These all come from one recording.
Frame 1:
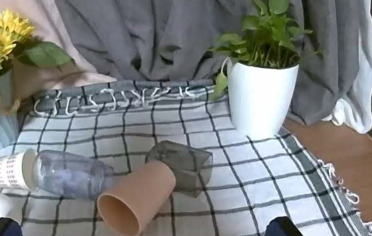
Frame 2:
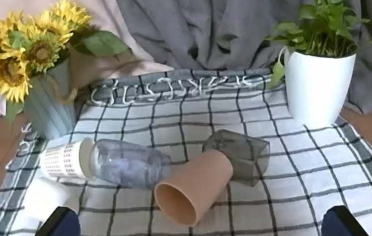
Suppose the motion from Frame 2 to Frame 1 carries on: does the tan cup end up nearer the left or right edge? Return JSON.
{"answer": "left"}
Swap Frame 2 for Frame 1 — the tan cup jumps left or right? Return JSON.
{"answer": "left"}
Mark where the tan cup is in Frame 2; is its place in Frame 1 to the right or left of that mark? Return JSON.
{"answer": "left"}
